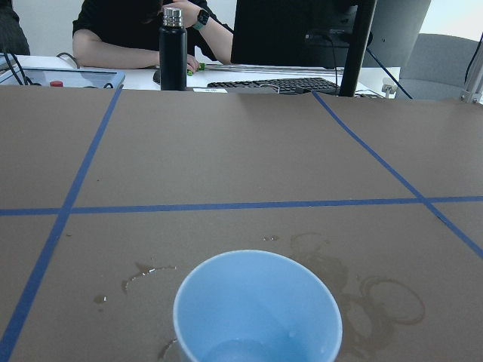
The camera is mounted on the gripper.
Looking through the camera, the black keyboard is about 43.2 inches away.
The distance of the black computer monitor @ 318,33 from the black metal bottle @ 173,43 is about 14.0 inches.
